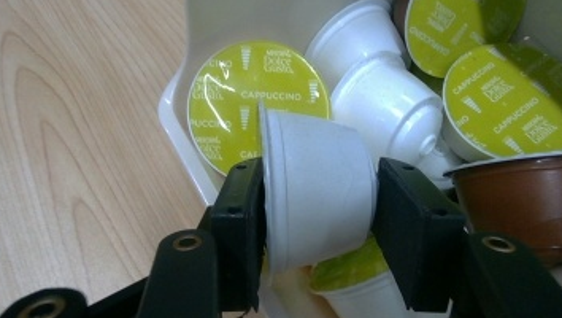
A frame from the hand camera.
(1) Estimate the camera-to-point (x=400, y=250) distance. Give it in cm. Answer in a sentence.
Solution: From where the picture was taken, point (x=400, y=250) is about 8.0 cm away.
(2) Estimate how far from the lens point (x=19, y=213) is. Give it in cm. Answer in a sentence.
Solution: Along the camera's viewing axis, point (x=19, y=213) is 15.9 cm out.
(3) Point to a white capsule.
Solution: (x=311, y=164)
